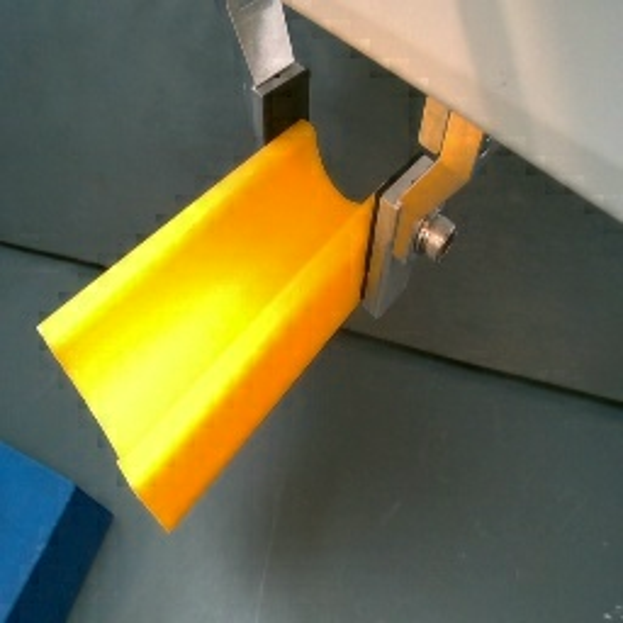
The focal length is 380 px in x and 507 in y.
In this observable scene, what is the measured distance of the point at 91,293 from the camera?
3.99 inches

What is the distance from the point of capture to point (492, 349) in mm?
277

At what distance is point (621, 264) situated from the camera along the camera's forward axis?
0.822 feet

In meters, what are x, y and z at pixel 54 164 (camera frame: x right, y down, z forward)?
(-0.211, -0.095, 0.320)

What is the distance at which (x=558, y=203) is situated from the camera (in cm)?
25.2

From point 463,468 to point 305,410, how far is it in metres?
0.112

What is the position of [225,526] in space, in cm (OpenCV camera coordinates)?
(-5.0, 10.1, 24.1)

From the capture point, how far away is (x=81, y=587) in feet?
0.744

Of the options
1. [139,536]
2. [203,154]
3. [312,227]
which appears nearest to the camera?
[312,227]

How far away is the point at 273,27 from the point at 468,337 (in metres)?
0.217

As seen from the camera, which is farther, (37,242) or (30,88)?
(37,242)

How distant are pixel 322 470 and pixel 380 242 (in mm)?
172

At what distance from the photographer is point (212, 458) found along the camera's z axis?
0.325 ft

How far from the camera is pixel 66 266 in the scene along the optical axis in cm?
33.7

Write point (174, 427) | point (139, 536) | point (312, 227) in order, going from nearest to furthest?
point (174, 427) → point (312, 227) → point (139, 536)

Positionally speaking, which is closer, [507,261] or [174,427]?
[174,427]

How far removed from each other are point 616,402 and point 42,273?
0.469 m

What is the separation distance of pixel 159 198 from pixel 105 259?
0.067 metres

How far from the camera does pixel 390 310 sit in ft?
0.941

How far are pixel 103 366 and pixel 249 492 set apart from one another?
172 mm

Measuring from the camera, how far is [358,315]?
0.959 ft

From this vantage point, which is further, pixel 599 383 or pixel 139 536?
pixel 599 383

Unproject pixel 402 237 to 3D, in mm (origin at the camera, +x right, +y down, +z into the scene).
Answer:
(29, -17, 111)
